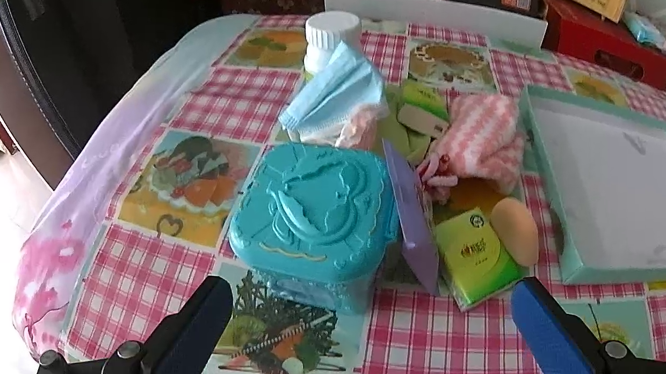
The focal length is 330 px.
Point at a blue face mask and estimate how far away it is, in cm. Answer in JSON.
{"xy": [348, 83], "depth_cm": 25.3}
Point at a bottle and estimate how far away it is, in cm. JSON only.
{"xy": [331, 28], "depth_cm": 25.9}
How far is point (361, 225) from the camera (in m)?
0.157
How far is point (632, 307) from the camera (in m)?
0.200
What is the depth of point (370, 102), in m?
0.253
